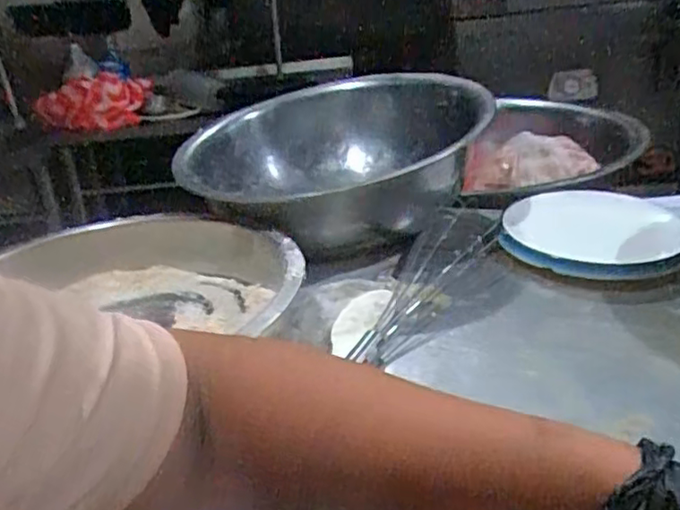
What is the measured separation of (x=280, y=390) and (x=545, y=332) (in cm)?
37.8

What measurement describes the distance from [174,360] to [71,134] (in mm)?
2271

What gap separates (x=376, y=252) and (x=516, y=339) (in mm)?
211

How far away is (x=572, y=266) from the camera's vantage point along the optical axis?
660mm

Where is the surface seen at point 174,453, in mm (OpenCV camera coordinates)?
(-77, 92, 298)

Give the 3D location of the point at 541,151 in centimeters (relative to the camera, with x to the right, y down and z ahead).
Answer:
(33.9, -17.5, 107.9)

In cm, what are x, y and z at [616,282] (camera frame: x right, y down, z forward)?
(27.9, 2.8, 64.6)

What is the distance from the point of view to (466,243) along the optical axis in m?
0.72

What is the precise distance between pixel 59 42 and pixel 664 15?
6.579 feet

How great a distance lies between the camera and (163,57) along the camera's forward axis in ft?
7.13

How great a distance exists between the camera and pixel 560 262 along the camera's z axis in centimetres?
67.0

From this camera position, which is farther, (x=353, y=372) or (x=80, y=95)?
(x=80, y=95)

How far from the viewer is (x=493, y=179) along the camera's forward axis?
1.12m

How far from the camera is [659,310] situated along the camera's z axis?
60.6 cm

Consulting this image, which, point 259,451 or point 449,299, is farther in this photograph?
point 449,299

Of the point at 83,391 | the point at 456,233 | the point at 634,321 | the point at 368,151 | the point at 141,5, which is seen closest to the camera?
the point at 83,391

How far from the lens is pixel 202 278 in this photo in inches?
30.58

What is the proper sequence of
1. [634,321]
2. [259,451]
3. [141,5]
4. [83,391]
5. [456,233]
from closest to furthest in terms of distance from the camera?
[83,391], [259,451], [634,321], [456,233], [141,5]

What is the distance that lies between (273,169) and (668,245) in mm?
547

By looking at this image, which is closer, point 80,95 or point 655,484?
point 655,484

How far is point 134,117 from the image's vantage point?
2.17 meters

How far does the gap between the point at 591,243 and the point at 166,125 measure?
163.0 centimetres

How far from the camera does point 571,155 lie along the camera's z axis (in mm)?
1084
